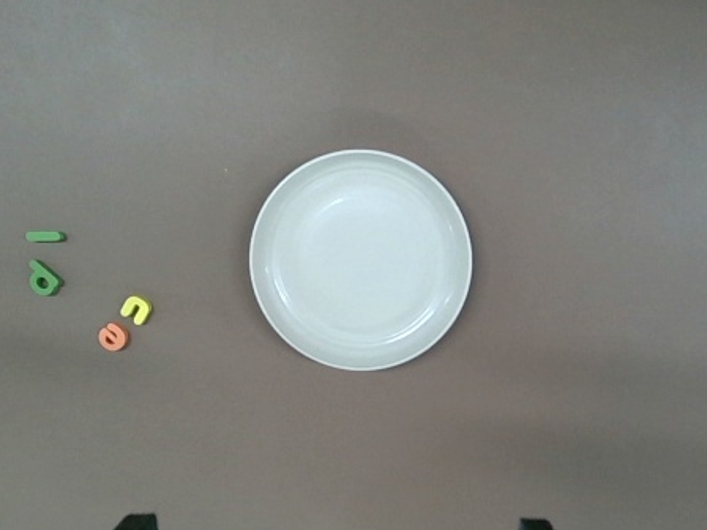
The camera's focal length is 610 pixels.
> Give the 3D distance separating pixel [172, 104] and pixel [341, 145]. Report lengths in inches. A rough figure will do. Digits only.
6
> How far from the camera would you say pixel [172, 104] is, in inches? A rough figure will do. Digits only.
22
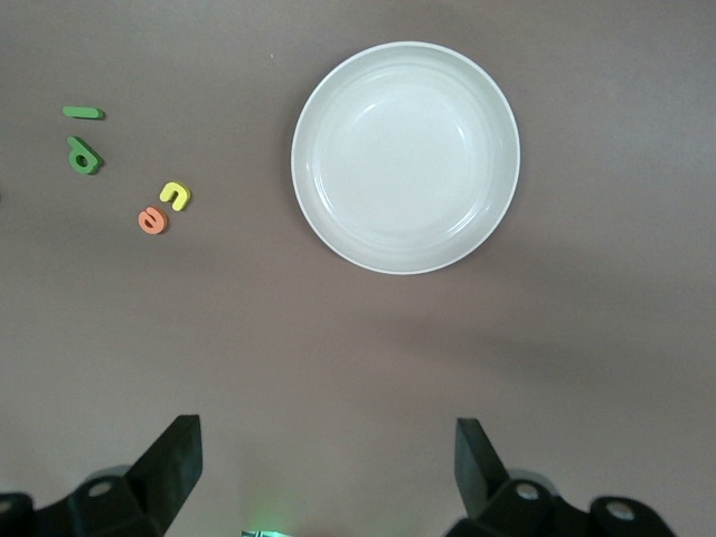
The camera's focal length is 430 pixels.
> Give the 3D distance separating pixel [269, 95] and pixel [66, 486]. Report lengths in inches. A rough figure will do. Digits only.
22
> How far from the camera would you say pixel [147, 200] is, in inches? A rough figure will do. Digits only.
17
